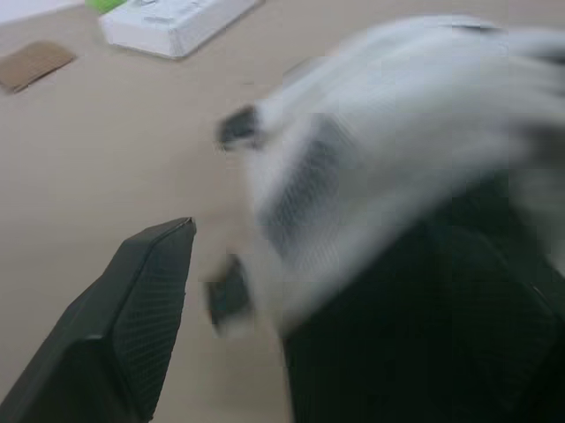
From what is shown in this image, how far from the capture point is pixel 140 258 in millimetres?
68

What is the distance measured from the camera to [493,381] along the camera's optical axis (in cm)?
7.1

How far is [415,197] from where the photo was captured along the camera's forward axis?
0.269ft

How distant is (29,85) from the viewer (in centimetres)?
32.7

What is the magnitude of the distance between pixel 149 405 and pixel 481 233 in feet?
0.252

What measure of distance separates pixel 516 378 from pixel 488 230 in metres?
0.031

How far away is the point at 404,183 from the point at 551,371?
0.044 meters

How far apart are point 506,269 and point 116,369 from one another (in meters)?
0.072

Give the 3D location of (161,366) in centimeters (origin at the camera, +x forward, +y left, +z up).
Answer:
(7.3, 2.6, -3.3)

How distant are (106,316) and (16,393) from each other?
0.053 feet

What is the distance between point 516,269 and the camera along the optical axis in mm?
65

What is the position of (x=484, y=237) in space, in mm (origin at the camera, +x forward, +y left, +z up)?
(73, -42, -6)

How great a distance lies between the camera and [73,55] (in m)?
0.351

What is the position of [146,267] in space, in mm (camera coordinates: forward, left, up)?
(67, 27, -11)

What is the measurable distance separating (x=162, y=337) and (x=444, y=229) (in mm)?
67

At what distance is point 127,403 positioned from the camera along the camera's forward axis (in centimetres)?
6.1

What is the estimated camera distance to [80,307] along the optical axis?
0.060m

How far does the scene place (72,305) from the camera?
6.2 cm
